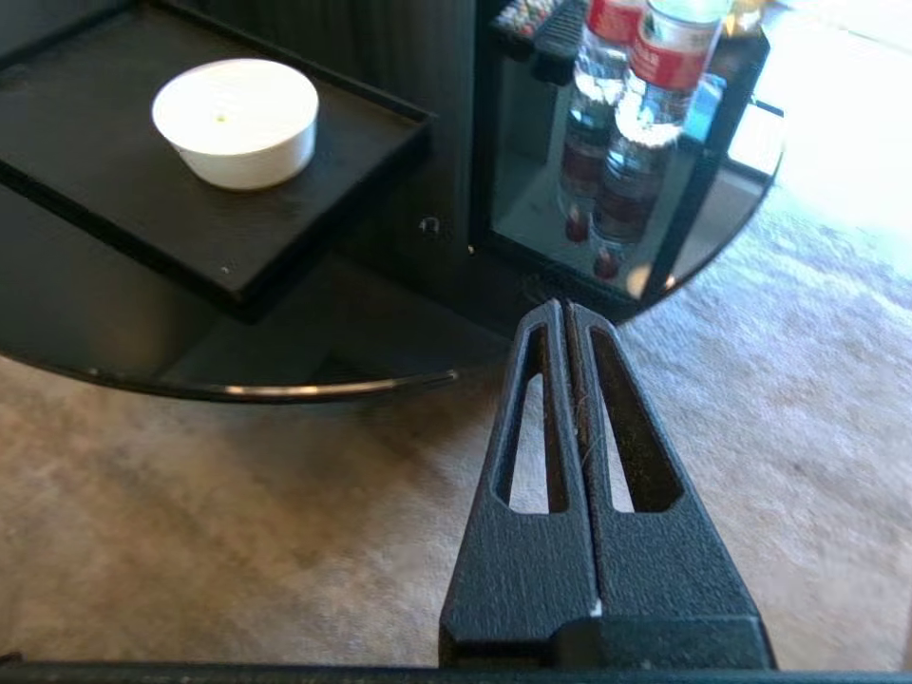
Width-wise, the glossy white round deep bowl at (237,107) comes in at 12 cm.
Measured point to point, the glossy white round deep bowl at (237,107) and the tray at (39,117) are 17 cm apart.
